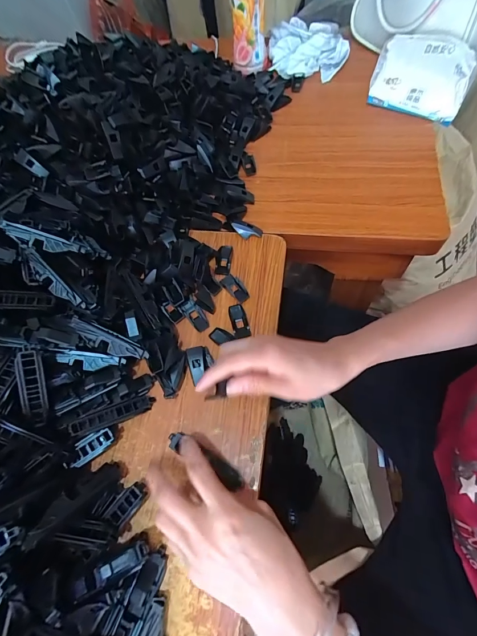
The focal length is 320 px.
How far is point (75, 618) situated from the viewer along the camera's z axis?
0.231 meters

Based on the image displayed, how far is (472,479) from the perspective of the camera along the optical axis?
269mm

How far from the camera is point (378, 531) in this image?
0.416 metres

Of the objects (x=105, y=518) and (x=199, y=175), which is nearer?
(x=105, y=518)

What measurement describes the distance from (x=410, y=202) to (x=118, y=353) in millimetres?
405

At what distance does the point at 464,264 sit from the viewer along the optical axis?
0.682m

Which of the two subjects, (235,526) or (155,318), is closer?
(235,526)

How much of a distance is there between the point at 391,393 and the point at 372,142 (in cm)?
36.7

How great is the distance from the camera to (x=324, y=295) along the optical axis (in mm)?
987

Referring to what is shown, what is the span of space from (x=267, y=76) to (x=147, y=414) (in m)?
0.570

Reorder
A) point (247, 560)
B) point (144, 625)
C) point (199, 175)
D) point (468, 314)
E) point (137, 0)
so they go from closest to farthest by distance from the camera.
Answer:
point (247, 560) < point (144, 625) < point (468, 314) < point (199, 175) < point (137, 0)

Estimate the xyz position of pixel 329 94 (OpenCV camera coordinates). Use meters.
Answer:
(0.153, -0.374, 0.544)

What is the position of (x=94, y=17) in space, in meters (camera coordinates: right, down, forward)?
(-0.589, -1.224, 1.346)

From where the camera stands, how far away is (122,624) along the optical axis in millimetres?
245

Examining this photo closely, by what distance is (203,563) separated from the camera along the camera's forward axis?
0.225 m

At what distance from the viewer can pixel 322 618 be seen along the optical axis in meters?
0.210

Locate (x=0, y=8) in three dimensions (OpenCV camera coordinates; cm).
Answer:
(-86.0, -111.7, 119.5)

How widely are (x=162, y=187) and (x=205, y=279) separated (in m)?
0.152

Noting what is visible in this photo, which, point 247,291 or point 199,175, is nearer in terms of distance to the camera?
point 247,291

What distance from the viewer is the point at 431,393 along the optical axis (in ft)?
1.273

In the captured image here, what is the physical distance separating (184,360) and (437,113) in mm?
514

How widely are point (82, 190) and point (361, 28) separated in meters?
0.575

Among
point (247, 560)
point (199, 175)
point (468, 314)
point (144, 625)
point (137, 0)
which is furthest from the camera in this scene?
point (137, 0)
